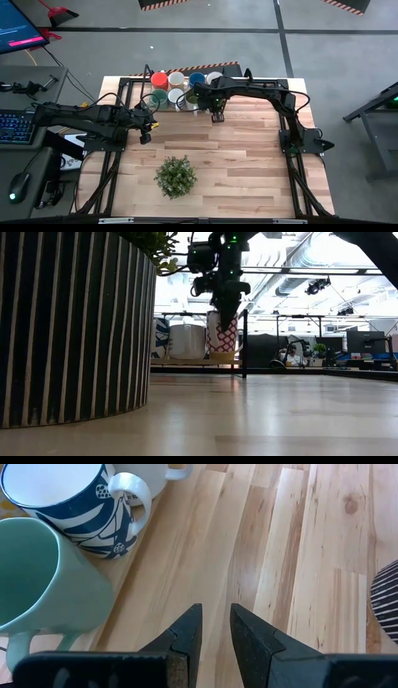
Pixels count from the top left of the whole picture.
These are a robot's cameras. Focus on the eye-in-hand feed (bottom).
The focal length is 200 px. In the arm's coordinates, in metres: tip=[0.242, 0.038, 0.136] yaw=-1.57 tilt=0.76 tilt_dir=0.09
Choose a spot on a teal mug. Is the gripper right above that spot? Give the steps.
Teal mug: pixel (37, 576)
Where the gripper would land: (220, 642)
Gap right in the picture ≈ -0.178 m
Gap up in the picture ≈ 0.055 m
Picture right, in the arm's axes = (cos(yaw), sin(yaw)) = (cos(-1.57), sin(-1.57)) = (0.001, -1.000)
Picture up, in the arm's axes = (-sin(yaw), cos(yaw)) = (1.000, 0.001)
Move = gap right · picture right + gap up · picture up = -0.178 · (0.001, -1.000) + 0.055 · (1.000, 0.001) = (0.055, 0.178) m
Goal = tip + move = (0.242, 0.038) + (0.055, 0.178) = (0.297, 0.216) m
Length of the move = √(0.055² + 0.178²) = 0.186 m
Lined up (within 0.02 m)? 0.186 ≥ 0.02, so no
